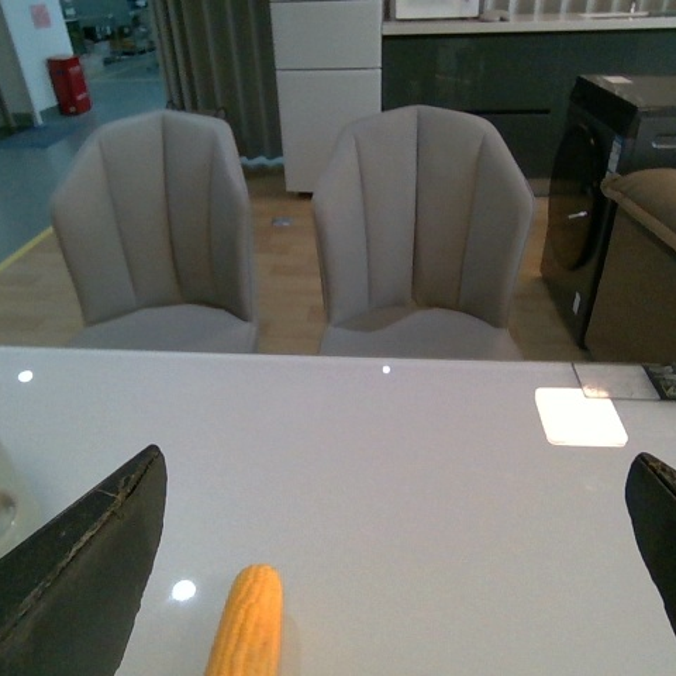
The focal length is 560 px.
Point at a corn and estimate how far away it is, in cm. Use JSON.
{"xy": [247, 641], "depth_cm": 37.1}
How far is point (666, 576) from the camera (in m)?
0.089
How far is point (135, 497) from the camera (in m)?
0.086
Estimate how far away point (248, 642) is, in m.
0.370
